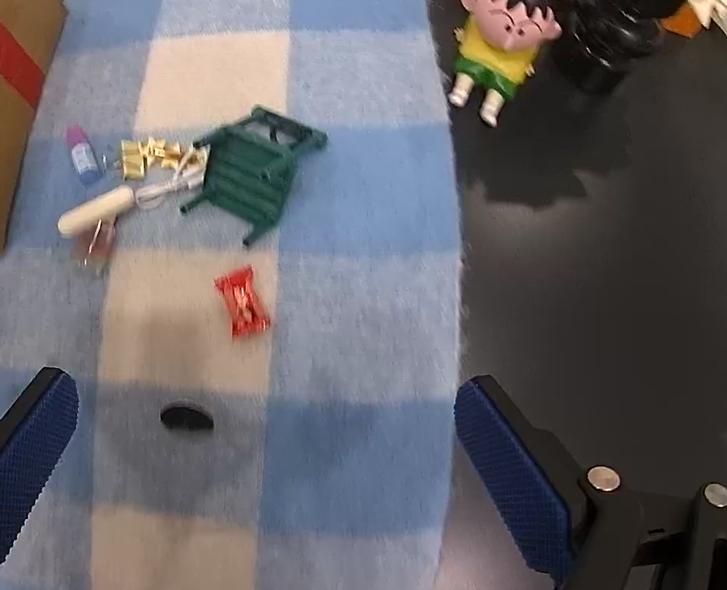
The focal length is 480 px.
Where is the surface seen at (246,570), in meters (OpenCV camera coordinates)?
(-0.075, 0.208, 0.304)

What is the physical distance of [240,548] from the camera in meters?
0.306

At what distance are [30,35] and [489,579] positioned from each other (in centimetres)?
61.5

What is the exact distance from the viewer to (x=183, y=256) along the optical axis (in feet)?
1.103

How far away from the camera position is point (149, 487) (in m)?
0.307

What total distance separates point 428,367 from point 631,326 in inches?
7.24

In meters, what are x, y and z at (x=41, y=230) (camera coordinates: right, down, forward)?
(-0.267, -0.049, 0.328)

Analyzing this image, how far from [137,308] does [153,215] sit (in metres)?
0.075

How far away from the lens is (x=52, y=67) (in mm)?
352

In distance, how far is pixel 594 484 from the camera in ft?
0.263

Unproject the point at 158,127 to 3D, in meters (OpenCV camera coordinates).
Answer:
(-0.168, -0.140, 0.351)

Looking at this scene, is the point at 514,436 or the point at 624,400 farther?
the point at 624,400

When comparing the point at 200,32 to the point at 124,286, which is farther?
the point at 200,32

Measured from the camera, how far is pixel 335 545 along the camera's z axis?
31.3 centimetres

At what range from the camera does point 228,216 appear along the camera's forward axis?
34.4 centimetres

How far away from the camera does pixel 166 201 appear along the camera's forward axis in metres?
0.342

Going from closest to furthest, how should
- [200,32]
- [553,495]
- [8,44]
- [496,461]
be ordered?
1. [553,495]
2. [496,461]
3. [8,44]
4. [200,32]

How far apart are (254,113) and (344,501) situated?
302 mm

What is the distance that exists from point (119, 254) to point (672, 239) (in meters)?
0.482

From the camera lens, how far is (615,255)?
0.365 meters

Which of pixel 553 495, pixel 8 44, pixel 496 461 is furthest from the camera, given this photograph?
pixel 8 44

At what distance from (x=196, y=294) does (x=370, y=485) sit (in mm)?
189

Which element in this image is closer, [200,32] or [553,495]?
[553,495]
